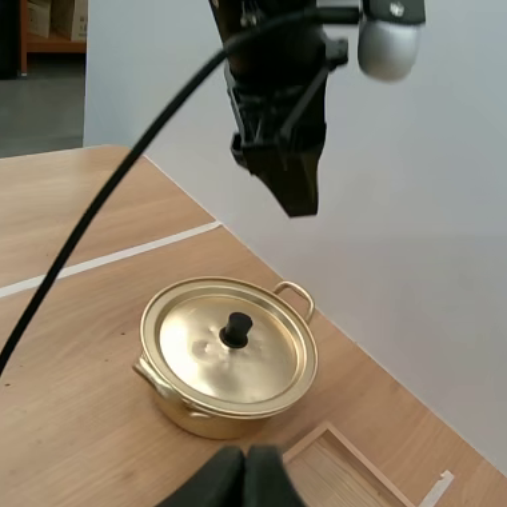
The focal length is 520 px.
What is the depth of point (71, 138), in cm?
191.0
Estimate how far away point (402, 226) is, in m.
0.56
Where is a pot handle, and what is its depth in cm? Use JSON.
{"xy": [299, 290], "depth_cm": 55.0}
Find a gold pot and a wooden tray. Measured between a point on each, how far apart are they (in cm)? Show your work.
Gold pot: at (228, 359), depth: about 46.8 cm
Wooden tray: at (350, 496), depth: about 49.2 cm
Offset in the image plane: about 17.3 cm
Depth offset = 49.2 - 46.8 = 2.4 cm
Straight-line distance = sqrt(offset in the image plane^2 + depth offset^2) = sqrt(17.3^2 + 2.4^2) = 17.5 cm
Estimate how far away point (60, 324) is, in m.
0.52
